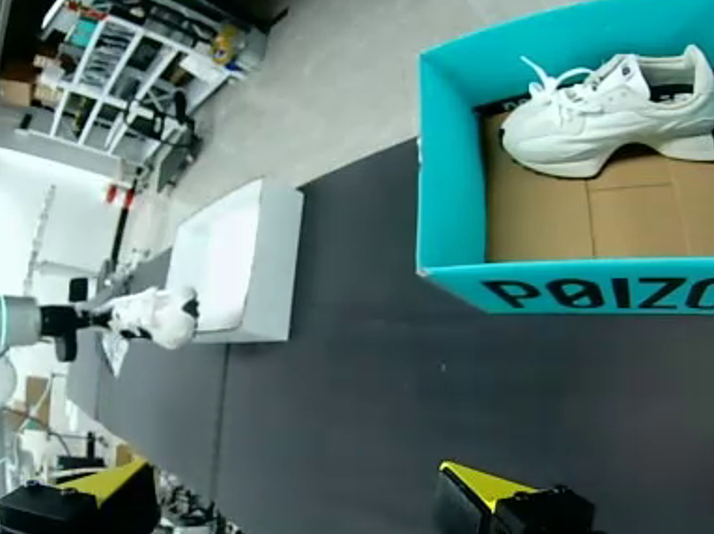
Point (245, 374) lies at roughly 0.741 metres from the camera.
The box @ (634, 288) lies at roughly 0.272 metres from the camera.
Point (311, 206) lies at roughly 0.745 metres from the camera.
